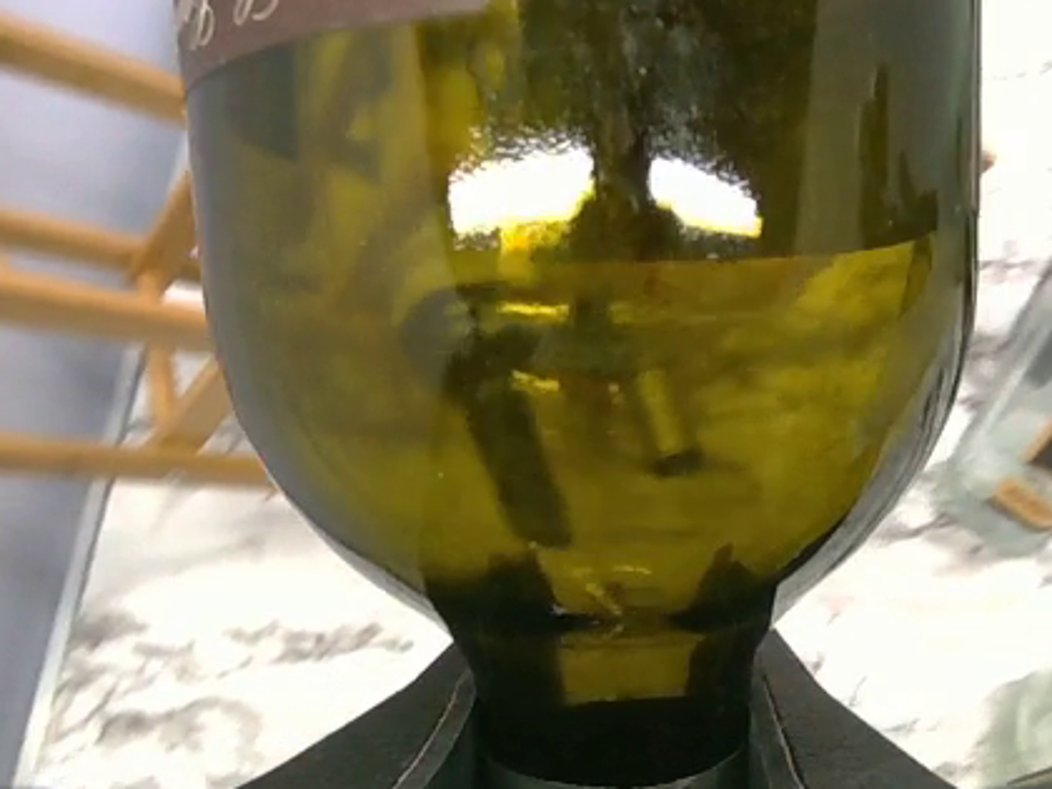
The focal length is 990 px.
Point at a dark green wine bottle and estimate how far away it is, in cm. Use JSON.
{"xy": [584, 184], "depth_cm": 6.7}
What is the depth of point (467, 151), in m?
0.066
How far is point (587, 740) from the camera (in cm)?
9.2
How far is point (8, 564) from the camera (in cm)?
51.5
